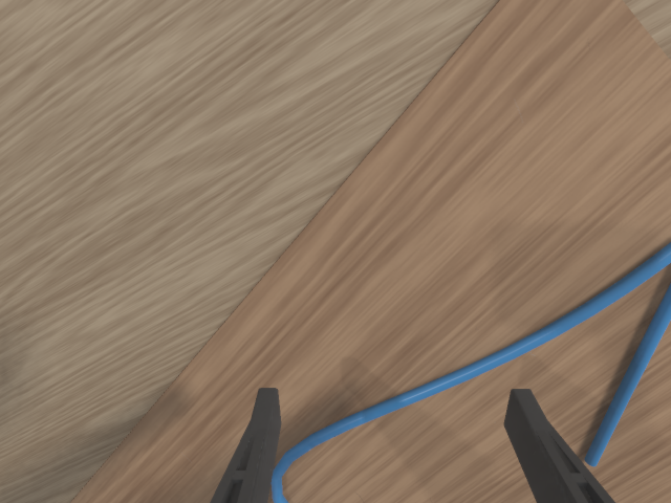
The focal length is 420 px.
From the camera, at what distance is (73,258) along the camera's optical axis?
0.160m

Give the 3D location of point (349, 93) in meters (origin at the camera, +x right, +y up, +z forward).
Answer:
(0.005, 0.051, 0.137)

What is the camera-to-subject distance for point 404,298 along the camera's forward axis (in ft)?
0.546

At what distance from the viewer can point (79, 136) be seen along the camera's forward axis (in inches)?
5.58

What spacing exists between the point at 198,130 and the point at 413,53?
0.242 feet

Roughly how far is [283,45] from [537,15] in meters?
0.077

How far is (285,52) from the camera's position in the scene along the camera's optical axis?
0.131 metres

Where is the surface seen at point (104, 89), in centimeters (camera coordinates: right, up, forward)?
(-7.4, 5.2, 13.6)

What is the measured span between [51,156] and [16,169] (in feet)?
0.046

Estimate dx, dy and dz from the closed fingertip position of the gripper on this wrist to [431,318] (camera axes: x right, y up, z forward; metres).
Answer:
(0.022, 0.020, 0.043)

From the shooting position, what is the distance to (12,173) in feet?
0.481

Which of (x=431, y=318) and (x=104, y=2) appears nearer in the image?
(x=104, y=2)

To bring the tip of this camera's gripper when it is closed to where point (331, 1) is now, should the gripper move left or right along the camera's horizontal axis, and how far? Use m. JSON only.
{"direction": "left", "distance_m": 0.018}

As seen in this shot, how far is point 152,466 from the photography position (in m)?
0.205

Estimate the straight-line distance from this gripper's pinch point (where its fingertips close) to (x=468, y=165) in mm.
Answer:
83

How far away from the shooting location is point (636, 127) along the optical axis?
5.50 inches

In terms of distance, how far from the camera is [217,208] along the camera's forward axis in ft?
0.500

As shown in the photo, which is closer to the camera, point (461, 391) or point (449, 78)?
point (449, 78)

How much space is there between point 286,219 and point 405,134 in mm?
51

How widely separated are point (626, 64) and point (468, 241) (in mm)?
73

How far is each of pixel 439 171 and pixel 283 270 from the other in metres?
0.068

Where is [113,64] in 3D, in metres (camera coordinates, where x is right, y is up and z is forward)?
(-0.070, 0.059, 0.133)

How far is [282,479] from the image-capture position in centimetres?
20.9

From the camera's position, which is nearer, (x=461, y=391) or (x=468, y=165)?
(x=468, y=165)
